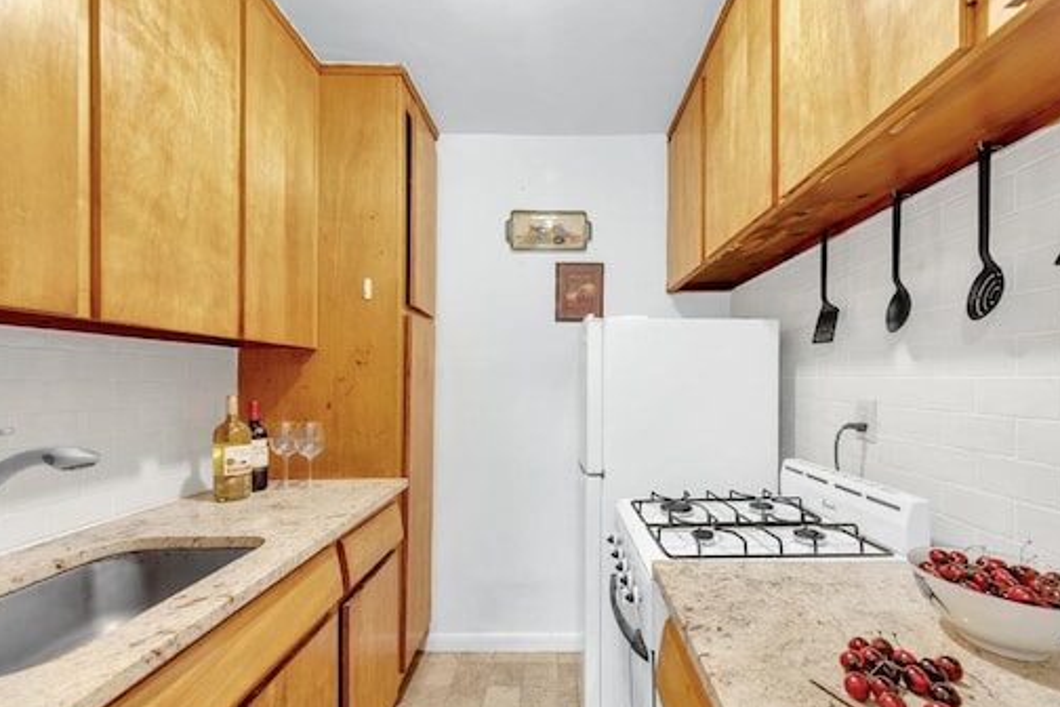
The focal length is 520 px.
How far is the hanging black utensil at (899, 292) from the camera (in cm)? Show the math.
Opposite edges: (902, 194), (895, 333)
True size ≈ 35.3 cm
Size in pixels = √((902 − 895)² + (333 − 194)²) = 139 px
Depth = focal length × true size ÷ size in pixels = 520 × 35.3 ÷ 139 = 132.1 cm
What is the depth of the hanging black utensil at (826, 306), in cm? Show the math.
Opposite edges: (828, 231), (820, 344)
True size ≈ 36.8 cm
Size in pixels = √((828 − 820)² + (344 − 231)²) = 113 px
Depth = focal length × true size ÷ size in pixels = 520 × 36.8 ÷ 113 = 169.3 cm
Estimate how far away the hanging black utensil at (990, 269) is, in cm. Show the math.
Opposite edges: (994, 145), (982, 319)
True size ≈ 35.5 cm
Size in pixels = √((994 − 982)² + (319 − 145)²) = 174 px
Depth = focal length × true size ÷ size in pixels = 520 × 35.5 ÷ 174 = 106.1 cm
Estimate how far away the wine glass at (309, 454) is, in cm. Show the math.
Opposite edges: (320, 425), (305, 482)
True size ≈ 20.5 cm
Size in pixels = √((320 − 305)² + (482 − 425)²) = 59 px
Depth = focal length × true size ÷ size in pixels = 520 × 20.5 ÷ 59 = 180.7 cm
